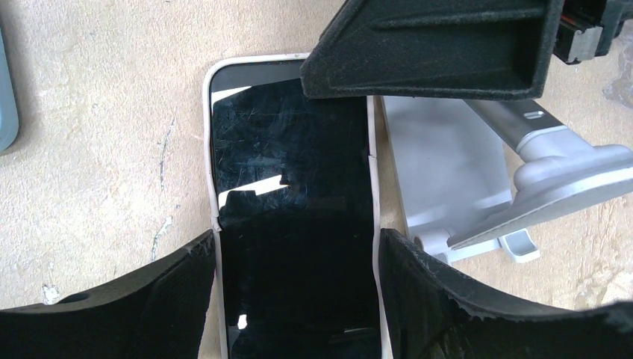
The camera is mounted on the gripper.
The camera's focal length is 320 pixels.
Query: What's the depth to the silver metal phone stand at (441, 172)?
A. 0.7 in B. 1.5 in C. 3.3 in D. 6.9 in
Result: D. 6.9 in
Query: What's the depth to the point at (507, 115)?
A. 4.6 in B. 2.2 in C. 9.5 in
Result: A. 4.6 in
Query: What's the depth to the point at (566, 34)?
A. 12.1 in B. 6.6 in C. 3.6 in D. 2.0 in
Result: C. 3.6 in
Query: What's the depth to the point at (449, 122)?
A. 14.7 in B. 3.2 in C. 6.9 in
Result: C. 6.9 in
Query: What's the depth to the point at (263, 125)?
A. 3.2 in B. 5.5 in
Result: B. 5.5 in
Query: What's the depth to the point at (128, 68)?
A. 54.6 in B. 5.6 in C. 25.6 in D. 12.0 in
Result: B. 5.6 in
